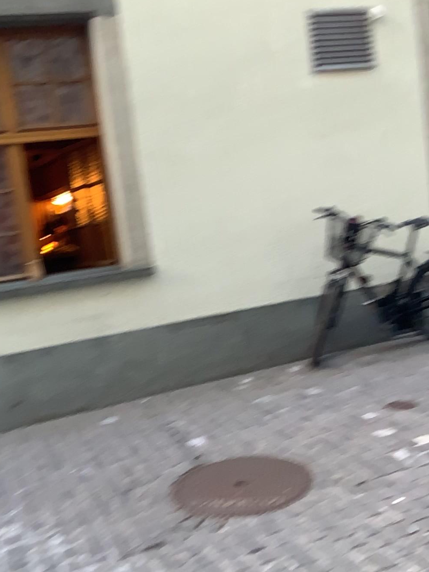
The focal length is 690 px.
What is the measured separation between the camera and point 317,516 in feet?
9.81

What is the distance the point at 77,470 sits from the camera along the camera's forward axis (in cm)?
395

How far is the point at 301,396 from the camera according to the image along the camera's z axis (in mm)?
4798

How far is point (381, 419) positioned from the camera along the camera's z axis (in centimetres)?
413

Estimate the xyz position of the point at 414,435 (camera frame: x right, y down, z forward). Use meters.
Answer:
(1.09, 0.82, 3.79)

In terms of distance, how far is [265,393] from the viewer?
500 cm

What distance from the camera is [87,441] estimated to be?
175 inches

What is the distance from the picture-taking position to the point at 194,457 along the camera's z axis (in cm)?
393

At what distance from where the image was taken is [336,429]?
4075 mm

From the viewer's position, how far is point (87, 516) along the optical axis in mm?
3334
